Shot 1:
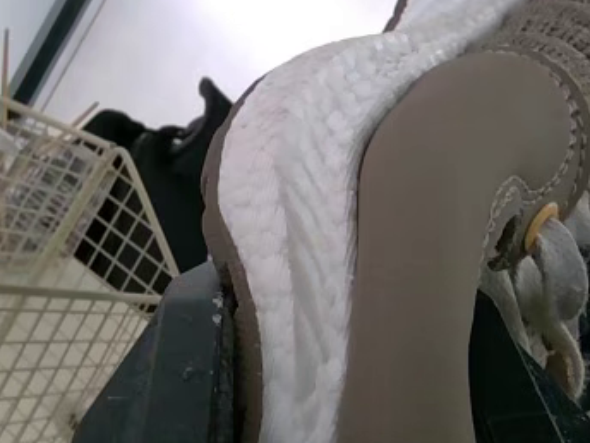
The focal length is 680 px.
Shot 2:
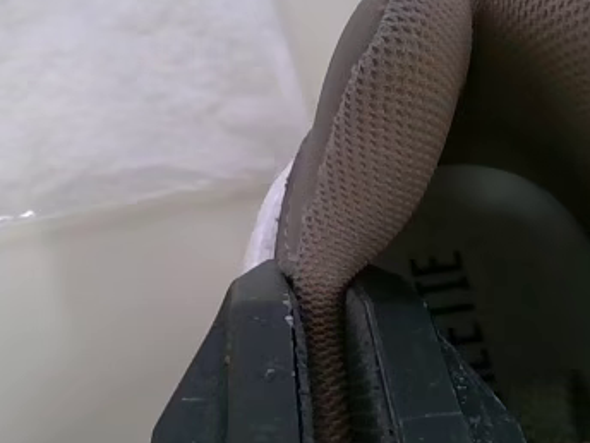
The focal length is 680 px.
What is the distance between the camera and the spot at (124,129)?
Looks like 7.7 inches.
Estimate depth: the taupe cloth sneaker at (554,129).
I'd estimate 3.7 inches.
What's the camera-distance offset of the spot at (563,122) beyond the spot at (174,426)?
1.2 inches.
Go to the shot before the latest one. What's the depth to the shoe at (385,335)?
About 2.5 inches.
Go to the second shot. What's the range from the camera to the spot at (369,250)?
Estimated at 3.2 inches.
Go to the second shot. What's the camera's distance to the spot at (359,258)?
It's about 3.1 inches away.
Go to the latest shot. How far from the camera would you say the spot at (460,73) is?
Close to 3.2 inches.
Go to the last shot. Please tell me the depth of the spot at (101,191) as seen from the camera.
Maybe 7.3 inches.
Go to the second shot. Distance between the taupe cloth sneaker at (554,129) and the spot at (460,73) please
Around 0.9 inches.
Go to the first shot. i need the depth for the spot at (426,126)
It's 3.0 inches away.
